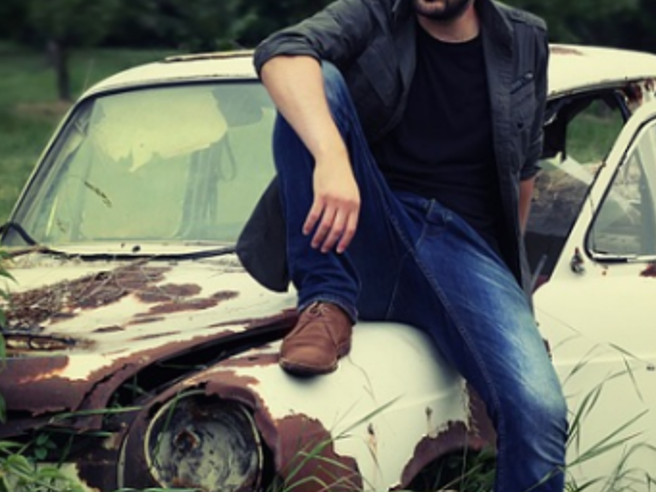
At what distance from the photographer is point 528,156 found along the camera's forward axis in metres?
5.06

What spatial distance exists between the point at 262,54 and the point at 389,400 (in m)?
0.93

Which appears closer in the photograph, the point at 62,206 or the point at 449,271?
the point at 449,271

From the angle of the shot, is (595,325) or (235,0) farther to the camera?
(235,0)

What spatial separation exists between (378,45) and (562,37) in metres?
25.0

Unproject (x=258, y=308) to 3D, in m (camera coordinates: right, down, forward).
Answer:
(-0.18, 0.16, 4.82)

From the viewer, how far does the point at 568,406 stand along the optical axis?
490cm

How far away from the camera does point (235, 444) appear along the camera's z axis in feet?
14.1

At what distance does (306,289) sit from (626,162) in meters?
1.30

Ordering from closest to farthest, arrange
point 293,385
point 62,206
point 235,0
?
point 293,385 < point 62,206 < point 235,0

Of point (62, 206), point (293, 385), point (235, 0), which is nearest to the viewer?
point (293, 385)

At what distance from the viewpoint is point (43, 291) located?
16.7 feet

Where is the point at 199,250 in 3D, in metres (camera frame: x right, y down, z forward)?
(-0.38, 0.01, 5.49)

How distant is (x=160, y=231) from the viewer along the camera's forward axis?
570cm

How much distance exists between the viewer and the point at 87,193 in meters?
5.90

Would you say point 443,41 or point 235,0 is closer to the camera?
point 443,41

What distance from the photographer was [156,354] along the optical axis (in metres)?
4.29

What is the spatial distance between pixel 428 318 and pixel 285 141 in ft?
1.90

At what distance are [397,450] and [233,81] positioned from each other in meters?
1.84

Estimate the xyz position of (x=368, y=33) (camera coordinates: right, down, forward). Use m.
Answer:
(0.11, -0.55, 4.80)

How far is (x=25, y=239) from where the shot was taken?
19.2 ft

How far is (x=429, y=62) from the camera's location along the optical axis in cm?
491

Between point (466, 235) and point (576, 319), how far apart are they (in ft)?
1.36
